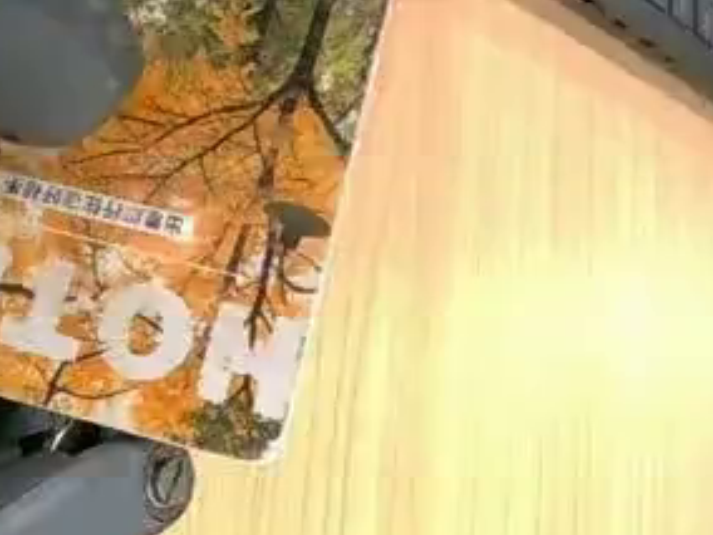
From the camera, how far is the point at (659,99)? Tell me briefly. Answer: The depth at the point at (659,99) is 46.5 cm.
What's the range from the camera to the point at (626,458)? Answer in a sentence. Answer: The estimated depth of the point at (626,458) from the camera is 41.0 cm.
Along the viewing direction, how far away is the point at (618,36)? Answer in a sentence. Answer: The camera is separated from the point at (618,36) by 44.1 cm.
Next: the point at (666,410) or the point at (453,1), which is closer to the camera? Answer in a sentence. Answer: Depth-wise, of the point at (666,410) and the point at (453,1), the nearer is the point at (453,1).
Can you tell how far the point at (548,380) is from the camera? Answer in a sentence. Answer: Along the camera's viewing axis, the point at (548,380) is 38.1 cm out.
